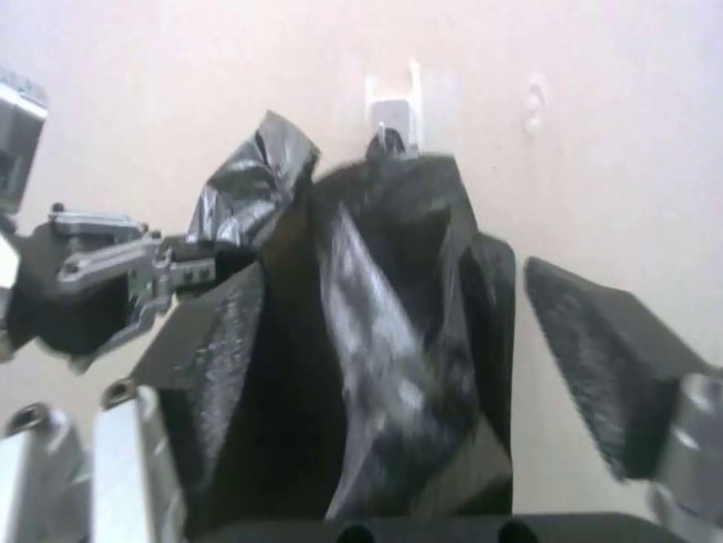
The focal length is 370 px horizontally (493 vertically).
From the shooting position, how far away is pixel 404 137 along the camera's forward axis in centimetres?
35.2

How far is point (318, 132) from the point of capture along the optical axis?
0.38 meters

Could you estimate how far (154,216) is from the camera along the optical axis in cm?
47.5

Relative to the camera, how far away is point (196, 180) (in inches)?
17.89

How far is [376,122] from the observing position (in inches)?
14.25
